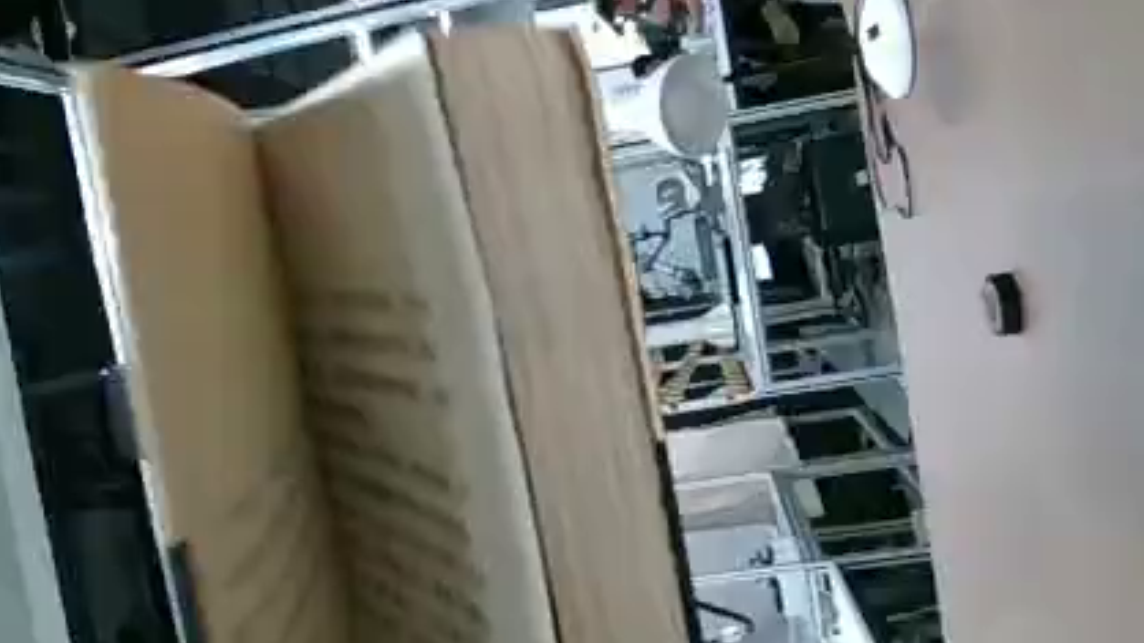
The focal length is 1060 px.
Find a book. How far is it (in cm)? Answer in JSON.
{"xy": [395, 420], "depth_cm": 16.8}
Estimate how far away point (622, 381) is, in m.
0.143
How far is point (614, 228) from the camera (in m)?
0.146
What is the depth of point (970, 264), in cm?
107.6
